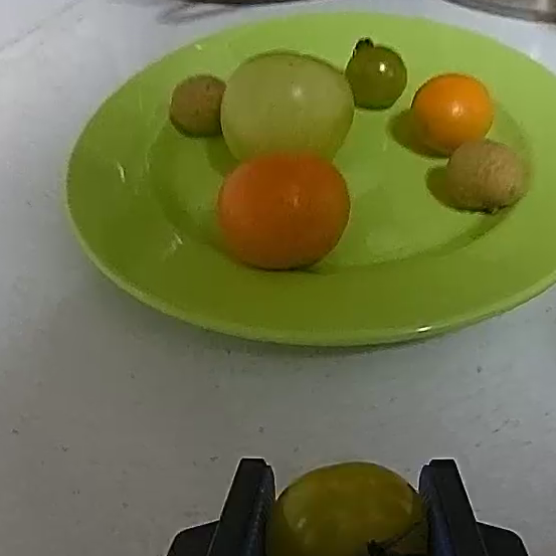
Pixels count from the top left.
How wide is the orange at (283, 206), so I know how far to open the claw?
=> 0.041 m
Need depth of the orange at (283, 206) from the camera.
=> 0.182 m
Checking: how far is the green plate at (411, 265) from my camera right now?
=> 0.200 m
